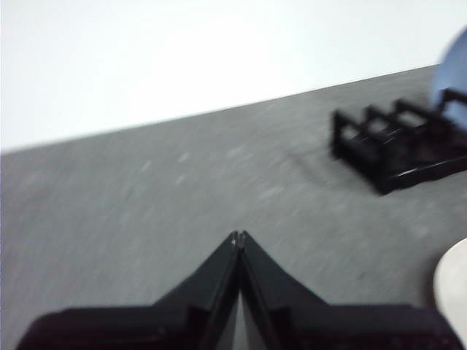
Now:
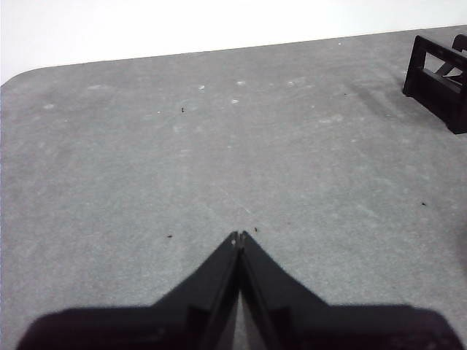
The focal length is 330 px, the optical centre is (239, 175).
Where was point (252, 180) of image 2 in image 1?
hidden
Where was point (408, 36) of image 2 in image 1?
[328, 94]
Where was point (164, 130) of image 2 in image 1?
[112, 221]
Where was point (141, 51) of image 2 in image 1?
[79, 130]
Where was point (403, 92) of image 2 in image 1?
[331, 155]
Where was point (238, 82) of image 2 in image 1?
[181, 157]
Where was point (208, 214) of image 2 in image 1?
hidden
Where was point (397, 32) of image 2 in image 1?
[319, 91]
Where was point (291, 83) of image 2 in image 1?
[232, 153]
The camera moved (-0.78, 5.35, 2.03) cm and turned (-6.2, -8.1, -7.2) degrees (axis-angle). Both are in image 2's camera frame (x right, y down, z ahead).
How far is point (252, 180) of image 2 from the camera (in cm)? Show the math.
In image 1: hidden, so can't triangulate
Estimated depth ~ 33.3 cm
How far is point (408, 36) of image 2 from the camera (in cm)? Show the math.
In image 1: (328, 94)
Lens distortion: small
With the camera's turn undone = (328, 94) rotated by (6.2, 8.1, 7.2) degrees = (397, 66)
Disparity in y = 66 - 36 = 30 px
Pixels from centre = 66 - 175 = -109 px
Depth = (focal length * move down - pixels from centre * move ahead) / disparity = (330 * 5.35 - (-109) * 2.03) / 30 = (1765.5 - (-221.27)) / 30 = 1986.77 / 30 = 66.2 cm
